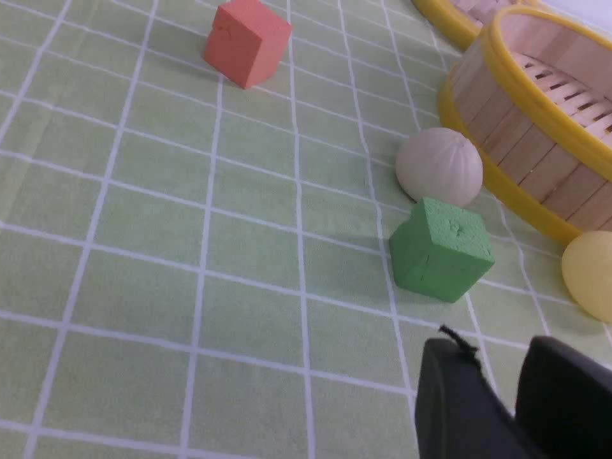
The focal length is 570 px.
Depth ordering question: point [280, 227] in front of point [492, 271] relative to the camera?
Yep.
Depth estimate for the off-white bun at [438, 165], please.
33.6 cm.
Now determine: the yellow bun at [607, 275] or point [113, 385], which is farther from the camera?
The yellow bun at [607, 275].
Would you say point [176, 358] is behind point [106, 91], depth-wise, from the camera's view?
Nope.
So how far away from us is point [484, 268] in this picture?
27.8 cm.
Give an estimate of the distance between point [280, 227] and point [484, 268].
9.8 cm.
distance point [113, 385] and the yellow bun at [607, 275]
26.2 cm.
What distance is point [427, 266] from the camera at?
27.7 cm.
